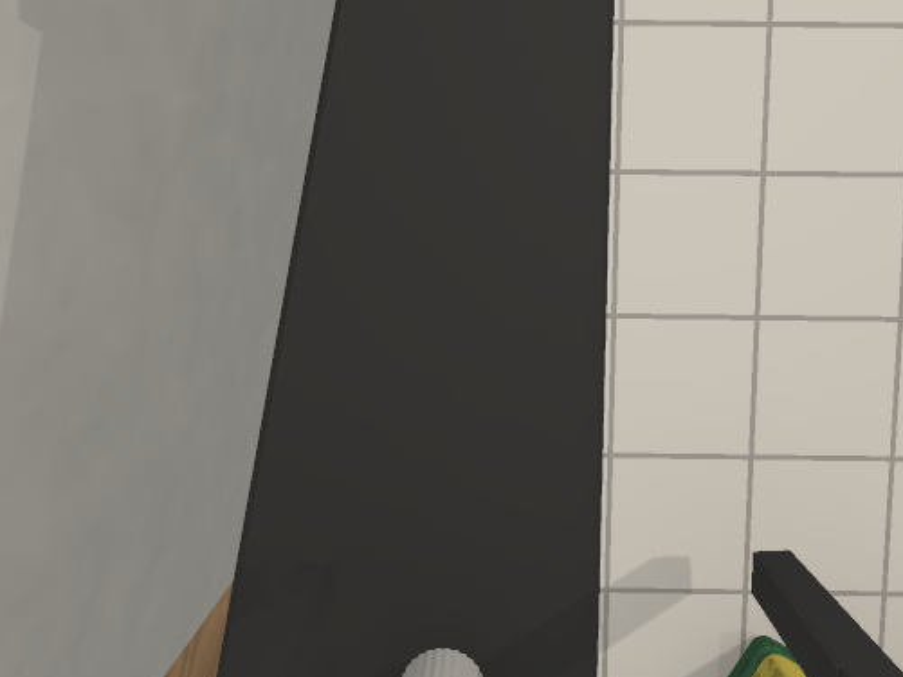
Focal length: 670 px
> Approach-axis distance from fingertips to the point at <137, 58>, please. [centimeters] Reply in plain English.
The point at <137, 58> lies ahead of the gripper tips, along the gripper axis, by 32.8 cm.
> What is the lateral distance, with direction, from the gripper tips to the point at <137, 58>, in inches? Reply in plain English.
To be in line with the point at <137, 58>, the fingertips should slide 9.7 in left.
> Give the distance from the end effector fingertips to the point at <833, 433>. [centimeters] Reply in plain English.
Right now, the point at <833, 433> is 7.7 cm from the gripper tips.
